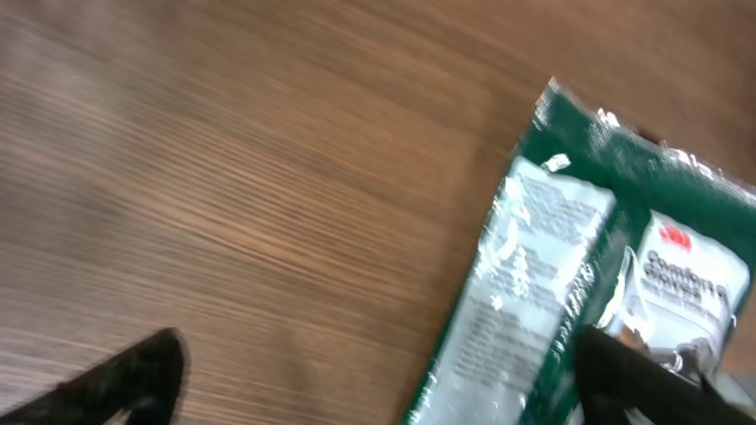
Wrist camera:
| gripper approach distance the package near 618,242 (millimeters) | 103 |
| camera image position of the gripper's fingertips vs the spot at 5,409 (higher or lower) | higher |
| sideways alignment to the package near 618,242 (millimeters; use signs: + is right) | 126 |
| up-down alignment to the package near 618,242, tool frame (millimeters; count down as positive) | 30 |
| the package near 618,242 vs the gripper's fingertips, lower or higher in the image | higher |
